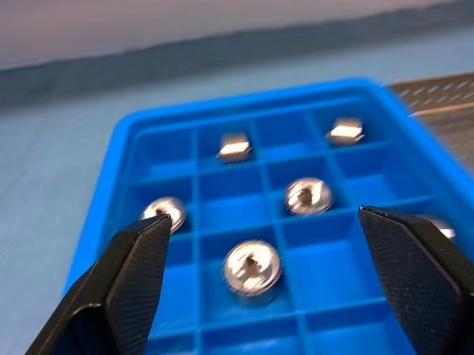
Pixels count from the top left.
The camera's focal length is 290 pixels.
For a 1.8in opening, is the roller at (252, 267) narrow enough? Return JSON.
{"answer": true}
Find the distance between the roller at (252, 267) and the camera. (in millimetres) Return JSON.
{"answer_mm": 177}
